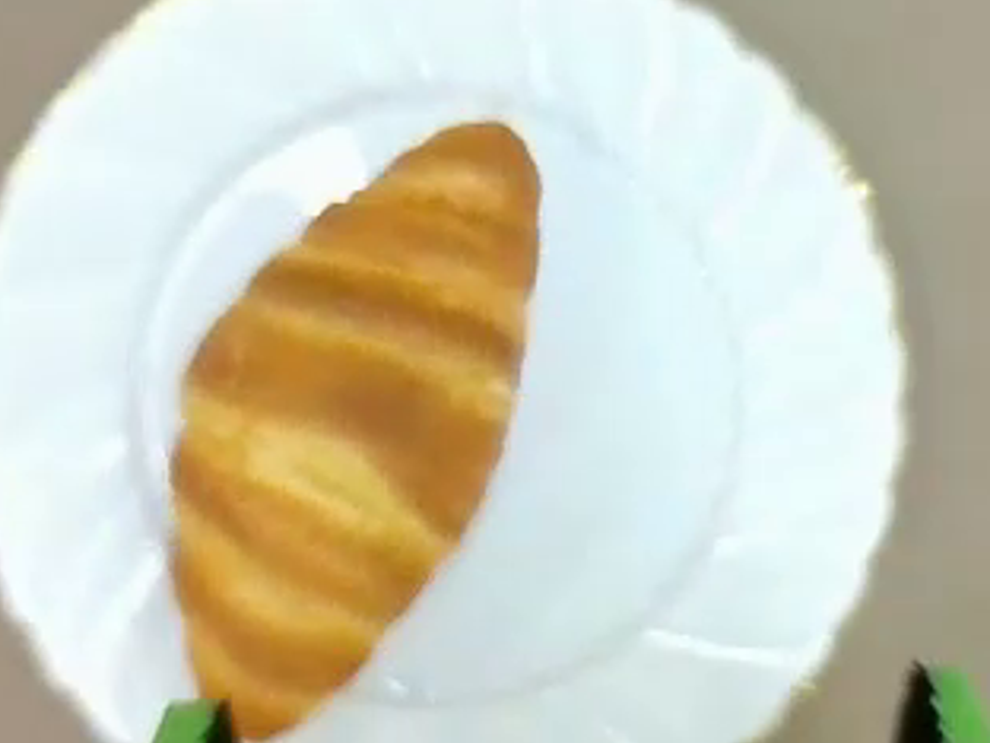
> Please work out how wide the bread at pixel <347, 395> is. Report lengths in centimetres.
6.5 cm.
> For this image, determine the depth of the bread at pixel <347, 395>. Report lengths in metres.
0.224 m.
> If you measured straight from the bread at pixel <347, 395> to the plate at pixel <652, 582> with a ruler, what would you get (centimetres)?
9.3 cm.
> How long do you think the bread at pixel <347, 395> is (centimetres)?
12.6 cm.
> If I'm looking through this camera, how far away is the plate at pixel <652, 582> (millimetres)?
272 mm.
